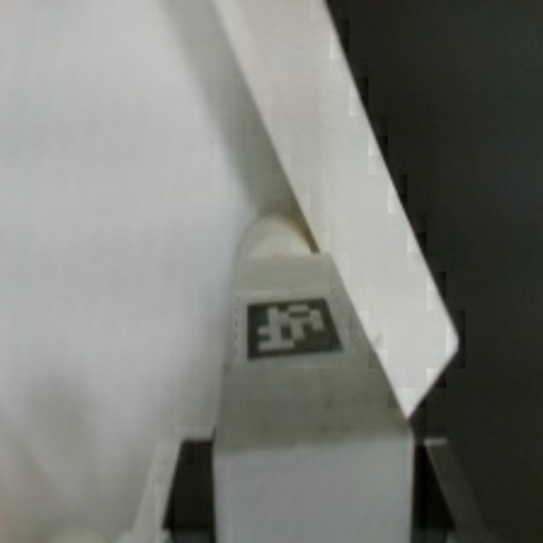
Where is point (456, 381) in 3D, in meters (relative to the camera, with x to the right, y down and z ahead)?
(0.081, 0.029, 0.171)

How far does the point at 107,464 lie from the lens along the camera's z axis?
165 millimetres

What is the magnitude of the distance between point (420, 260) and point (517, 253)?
0.204ft

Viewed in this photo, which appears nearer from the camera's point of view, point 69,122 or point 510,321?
point 69,122

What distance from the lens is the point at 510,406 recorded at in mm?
174

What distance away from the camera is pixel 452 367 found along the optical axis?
170mm

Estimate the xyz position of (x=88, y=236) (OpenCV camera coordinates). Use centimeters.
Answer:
(-7.4, -0.7, 15.2)

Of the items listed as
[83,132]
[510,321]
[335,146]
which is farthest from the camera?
[510,321]

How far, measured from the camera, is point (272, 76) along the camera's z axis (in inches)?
4.78

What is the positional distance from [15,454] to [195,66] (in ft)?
0.392

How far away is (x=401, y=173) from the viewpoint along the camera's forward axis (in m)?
0.157

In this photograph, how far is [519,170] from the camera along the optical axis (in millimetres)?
160

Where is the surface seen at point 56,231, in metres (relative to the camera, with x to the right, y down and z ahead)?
(-0.086, -0.008, 0.151)

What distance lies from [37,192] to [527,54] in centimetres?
19.5

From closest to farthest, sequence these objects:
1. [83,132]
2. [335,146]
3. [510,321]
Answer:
[335,146], [83,132], [510,321]

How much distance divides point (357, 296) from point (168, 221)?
76 mm

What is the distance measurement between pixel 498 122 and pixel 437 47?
0.104ft

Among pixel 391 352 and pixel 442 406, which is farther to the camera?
pixel 442 406

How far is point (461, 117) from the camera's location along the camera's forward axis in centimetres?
15.5

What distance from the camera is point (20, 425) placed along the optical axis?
6.33 inches

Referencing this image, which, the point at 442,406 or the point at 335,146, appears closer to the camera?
the point at 335,146

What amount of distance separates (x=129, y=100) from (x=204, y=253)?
1.69 inches

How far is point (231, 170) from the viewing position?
15.2 centimetres
